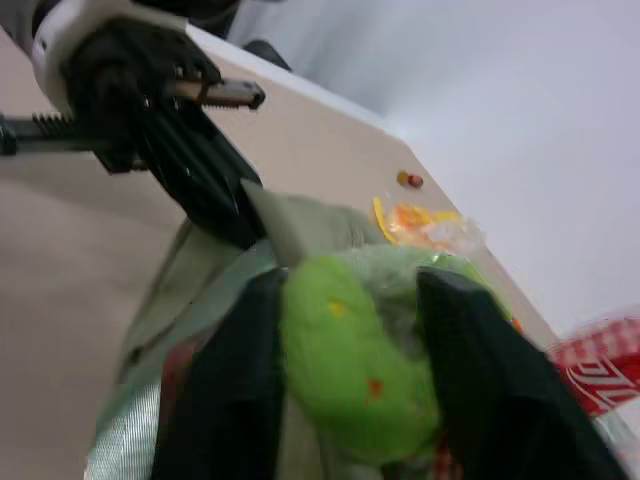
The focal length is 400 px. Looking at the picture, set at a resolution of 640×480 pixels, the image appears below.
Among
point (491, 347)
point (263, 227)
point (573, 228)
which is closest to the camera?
point (491, 347)

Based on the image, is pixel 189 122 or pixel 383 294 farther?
pixel 189 122

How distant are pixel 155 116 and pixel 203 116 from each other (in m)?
0.018

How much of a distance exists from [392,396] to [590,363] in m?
0.354

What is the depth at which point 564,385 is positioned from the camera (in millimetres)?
63

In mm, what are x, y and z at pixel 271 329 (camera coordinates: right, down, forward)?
(-8, 16, 71)

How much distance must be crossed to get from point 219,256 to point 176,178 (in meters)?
0.032

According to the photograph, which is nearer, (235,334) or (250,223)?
(235,334)

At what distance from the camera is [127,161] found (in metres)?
0.163

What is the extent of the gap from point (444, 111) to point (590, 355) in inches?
24.59

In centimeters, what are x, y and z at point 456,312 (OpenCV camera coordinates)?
(2.7, 1.4, 7.6)

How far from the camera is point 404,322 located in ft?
0.301

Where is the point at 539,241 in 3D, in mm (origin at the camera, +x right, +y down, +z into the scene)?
(376, 2, 659)

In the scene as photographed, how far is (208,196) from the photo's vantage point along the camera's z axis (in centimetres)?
13.7

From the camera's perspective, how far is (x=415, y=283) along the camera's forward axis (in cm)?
9.7

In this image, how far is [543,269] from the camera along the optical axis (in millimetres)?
646

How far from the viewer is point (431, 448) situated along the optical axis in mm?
78

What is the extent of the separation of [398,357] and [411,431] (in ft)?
0.046

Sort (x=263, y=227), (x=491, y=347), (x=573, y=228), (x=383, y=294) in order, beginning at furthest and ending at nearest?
(x=573, y=228) → (x=263, y=227) → (x=383, y=294) → (x=491, y=347)

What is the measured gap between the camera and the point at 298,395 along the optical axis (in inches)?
2.86

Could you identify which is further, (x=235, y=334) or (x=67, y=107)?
(x=67, y=107)

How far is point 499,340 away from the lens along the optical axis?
2.67 inches
